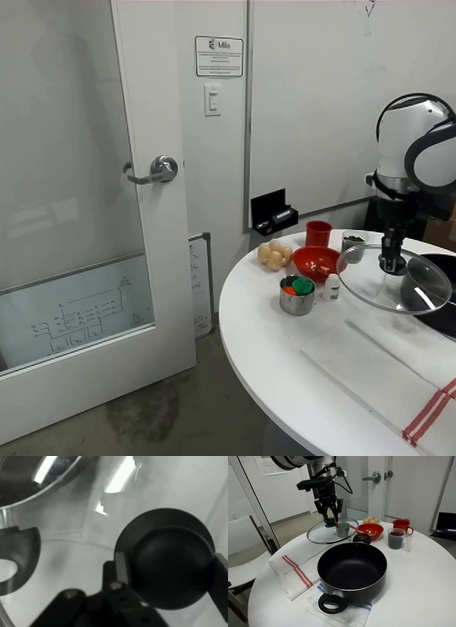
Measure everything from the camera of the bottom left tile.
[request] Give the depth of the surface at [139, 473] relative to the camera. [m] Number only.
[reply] 0.324
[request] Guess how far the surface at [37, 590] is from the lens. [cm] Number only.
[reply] 37.2
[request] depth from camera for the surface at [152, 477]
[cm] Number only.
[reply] 32.4
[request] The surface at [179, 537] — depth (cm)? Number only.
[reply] 15.2
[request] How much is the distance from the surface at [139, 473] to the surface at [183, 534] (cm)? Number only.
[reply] 18.6
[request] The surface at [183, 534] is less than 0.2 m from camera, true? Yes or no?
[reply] Yes.
